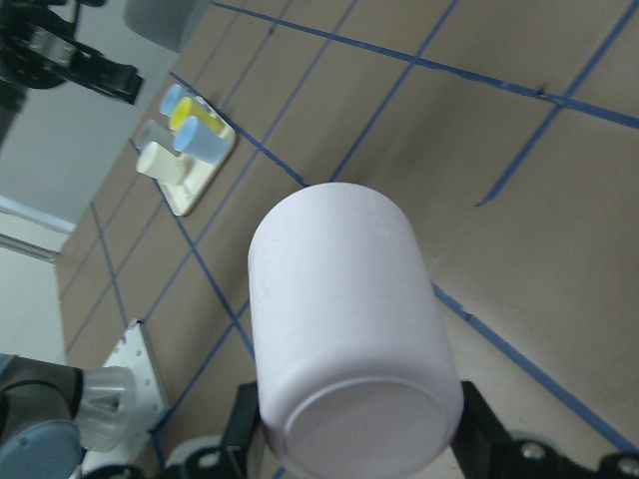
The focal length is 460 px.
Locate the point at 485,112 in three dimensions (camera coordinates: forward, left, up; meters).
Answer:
(0.551, -0.195, 0.151)

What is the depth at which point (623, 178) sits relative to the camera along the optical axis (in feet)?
1.370

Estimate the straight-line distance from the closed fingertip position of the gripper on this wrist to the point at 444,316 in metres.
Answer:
0.351

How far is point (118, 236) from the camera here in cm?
122.0

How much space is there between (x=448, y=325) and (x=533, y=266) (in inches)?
4.04

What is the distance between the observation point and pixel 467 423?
13.5cm

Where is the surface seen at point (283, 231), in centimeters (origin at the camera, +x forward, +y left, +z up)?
(16.2, 1.3, 0.3)

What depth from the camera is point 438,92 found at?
2.019 ft

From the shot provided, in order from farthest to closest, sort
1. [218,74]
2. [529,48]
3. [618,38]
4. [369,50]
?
[218,74] → [369,50] → [529,48] → [618,38]

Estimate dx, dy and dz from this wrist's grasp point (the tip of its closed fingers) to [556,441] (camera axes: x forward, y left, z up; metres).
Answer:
(0.218, -0.181, -0.108)

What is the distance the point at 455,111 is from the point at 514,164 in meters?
0.123

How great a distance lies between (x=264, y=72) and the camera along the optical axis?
987 millimetres

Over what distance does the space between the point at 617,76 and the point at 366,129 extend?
324 millimetres

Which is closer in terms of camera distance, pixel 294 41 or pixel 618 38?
pixel 618 38

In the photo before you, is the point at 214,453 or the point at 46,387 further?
the point at 46,387

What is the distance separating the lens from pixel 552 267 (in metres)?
0.432

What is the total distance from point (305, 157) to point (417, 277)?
643mm

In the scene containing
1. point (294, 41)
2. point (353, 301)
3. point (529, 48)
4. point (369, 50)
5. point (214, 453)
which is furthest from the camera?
point (294, 41)

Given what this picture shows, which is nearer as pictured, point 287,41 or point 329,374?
point 329,374

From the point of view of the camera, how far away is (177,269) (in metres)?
0.930

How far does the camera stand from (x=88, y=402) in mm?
726

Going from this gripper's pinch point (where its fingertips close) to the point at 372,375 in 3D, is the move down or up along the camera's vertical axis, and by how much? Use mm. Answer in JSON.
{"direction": "up", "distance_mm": 23}

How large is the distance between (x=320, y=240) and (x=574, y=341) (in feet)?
1.113

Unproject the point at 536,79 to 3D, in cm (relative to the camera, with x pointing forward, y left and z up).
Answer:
(51.9, -24.1, 17.9)

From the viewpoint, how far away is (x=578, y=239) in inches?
16.72

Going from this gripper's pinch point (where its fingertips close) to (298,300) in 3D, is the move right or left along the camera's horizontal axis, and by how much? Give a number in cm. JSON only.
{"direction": "left", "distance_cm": 1.9}

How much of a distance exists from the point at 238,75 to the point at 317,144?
42.7 centimetres
